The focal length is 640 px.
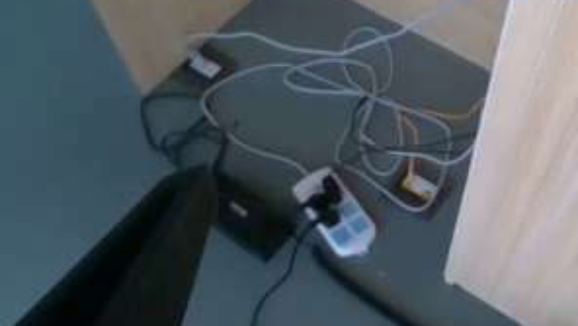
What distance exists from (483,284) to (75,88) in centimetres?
84.8

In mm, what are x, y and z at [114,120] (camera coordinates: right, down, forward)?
(-308, -76, 1296)

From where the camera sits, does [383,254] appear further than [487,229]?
Yes

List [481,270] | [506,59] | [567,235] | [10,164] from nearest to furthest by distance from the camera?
[506,59] < [567,235] < [481,270] < [10,164]

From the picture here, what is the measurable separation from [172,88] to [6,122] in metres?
0.296

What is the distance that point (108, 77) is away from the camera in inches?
52.99

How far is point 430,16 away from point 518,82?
26.72 inches

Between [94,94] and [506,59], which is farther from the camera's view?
[94,94]

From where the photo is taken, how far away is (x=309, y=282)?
1.088m

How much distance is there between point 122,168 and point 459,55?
2.161ft

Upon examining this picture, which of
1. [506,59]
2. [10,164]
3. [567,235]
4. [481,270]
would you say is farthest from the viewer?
[10,164]

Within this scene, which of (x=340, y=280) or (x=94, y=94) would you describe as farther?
(x=94, y=94)

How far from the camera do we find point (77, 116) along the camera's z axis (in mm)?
1306

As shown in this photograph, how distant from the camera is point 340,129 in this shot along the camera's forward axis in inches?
47.73

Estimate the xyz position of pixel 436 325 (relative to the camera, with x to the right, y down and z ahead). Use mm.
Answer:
(238, 262, 1020)

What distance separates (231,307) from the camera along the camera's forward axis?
3.554 feet

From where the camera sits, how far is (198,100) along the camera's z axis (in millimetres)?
1286

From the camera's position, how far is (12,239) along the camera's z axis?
46.93 inches

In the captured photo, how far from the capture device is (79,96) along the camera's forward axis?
133.0 centimetres

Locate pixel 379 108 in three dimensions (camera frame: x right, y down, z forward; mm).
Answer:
(173, -102, 1223)

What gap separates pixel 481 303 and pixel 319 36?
0.615m

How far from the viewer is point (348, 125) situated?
1.214 m

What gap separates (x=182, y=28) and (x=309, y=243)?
47.4 centimetres
